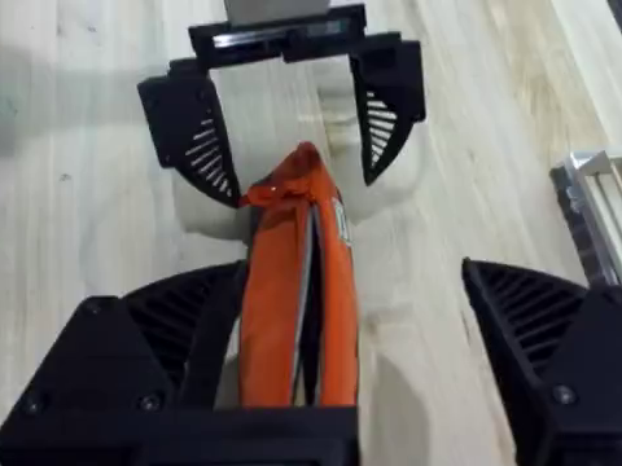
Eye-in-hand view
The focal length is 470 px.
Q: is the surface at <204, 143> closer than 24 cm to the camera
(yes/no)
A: no
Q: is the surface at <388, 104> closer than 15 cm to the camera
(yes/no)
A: no
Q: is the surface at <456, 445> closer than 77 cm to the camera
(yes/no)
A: yes
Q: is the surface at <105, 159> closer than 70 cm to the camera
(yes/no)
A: yes
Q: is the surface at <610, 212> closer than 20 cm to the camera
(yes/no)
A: no
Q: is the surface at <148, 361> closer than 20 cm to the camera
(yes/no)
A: yes
